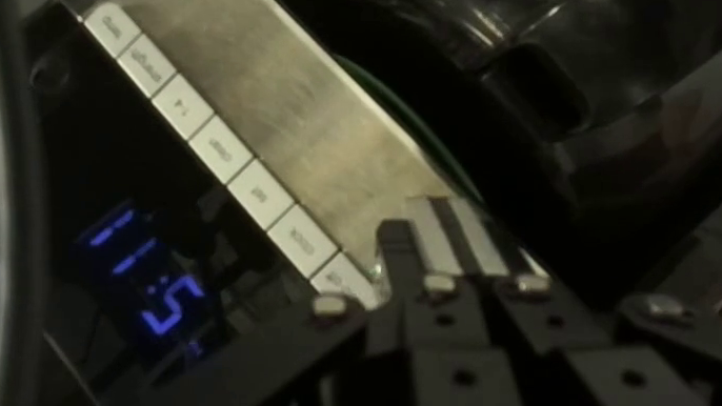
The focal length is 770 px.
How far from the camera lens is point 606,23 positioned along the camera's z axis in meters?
0.170

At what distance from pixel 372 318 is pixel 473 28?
5.62 inches

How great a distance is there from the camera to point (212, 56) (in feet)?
0.674

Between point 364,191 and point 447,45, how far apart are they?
0.226 ft

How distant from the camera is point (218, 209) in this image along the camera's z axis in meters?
0.194

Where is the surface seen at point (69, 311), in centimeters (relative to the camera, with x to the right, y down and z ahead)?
(-7.1, 2.7, 18.6)

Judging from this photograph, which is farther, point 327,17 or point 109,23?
point 327,17

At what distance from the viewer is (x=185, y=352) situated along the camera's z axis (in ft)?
0.607

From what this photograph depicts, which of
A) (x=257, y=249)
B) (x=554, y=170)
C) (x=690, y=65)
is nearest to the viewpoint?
(x=690, y=65)

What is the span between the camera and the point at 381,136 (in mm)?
202

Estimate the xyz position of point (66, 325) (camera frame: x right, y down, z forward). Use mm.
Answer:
(-72, 30, 185)

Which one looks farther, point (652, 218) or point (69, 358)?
point (652, 218)

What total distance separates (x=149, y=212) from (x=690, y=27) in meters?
0.132

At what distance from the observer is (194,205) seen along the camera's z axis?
19.4 cm

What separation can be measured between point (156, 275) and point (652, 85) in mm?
123

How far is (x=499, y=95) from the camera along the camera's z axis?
0.643ft

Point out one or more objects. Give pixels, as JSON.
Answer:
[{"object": "loose cable", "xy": [9, 157]}]

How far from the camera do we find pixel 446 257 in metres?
0.146
